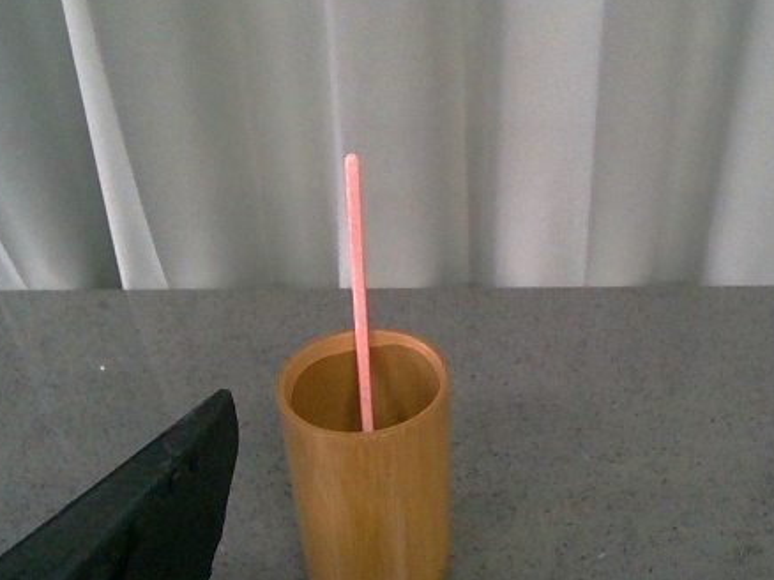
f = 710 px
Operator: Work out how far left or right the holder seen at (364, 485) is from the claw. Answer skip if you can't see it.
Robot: Probably 5.0cm to the left.
